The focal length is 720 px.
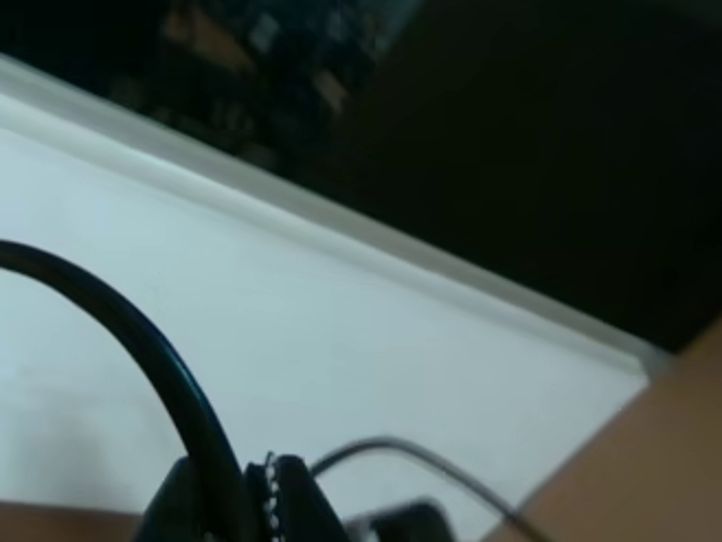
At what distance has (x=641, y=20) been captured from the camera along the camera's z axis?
0.734 metres

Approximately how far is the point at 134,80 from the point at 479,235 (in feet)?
1.358

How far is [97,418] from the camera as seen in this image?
1.989 feet

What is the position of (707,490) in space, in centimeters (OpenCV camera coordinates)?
(40.2, 25.9, 92.8)

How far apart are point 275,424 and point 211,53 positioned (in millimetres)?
371

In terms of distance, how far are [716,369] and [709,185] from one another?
0.743ft

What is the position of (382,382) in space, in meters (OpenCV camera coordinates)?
(0.019, 0.116, 0.760)

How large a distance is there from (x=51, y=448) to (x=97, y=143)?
0.996ft

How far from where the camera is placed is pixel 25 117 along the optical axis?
16.45 inches

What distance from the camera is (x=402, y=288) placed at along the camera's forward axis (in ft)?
2.228

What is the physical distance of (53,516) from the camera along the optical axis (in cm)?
64.7

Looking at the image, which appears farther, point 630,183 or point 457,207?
point 630,183

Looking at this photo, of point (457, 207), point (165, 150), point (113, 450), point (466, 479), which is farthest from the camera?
point (466, 479)

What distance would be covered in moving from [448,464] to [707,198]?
0.448 m

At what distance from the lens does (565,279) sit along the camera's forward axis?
903 millimetres

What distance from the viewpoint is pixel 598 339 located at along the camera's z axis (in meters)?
0.925

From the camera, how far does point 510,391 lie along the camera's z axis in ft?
2.898

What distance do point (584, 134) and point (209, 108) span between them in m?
0.409

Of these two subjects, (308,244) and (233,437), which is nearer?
(308,244)

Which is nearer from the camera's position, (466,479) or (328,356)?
(328,356)

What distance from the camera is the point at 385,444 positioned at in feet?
2.743

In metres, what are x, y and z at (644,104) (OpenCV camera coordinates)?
(0.290, -0.175, 0.797)

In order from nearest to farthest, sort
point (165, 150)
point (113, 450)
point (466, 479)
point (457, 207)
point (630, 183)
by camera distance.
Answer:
point (165, 150) → point (113, 450) → point (457, 207) → point (630, 183) → point (466, 479)
